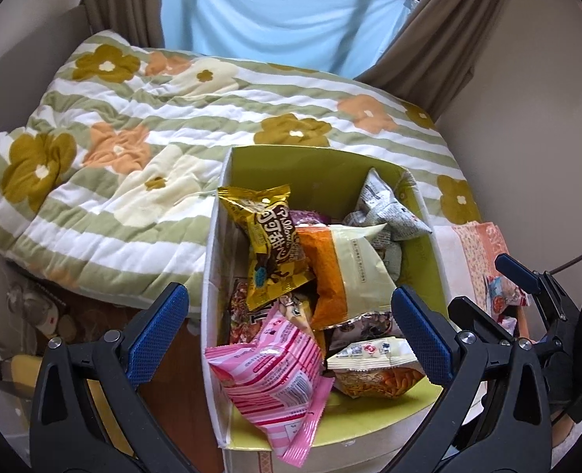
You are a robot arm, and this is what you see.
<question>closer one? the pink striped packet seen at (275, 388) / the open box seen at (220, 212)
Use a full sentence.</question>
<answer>Comparing the pink striped packet seen at (275, 388) with the open box seen at (220, 212), the nearer to the camera is the pink striped packet.</answer>
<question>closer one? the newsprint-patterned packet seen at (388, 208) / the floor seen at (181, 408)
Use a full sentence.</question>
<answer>Comparing the newsprint-patterned packet seen at (388, 208) with the floor seen at (181, 408), the nearer to the camera is the newsprint-patterned packet.</answer>
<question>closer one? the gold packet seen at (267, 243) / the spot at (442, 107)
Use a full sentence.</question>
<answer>Comparing the gold packet seen at (267, 243) with the spot at (442, 107), the nearer to the camera is the gold packet seen at (267, 243).</answer>
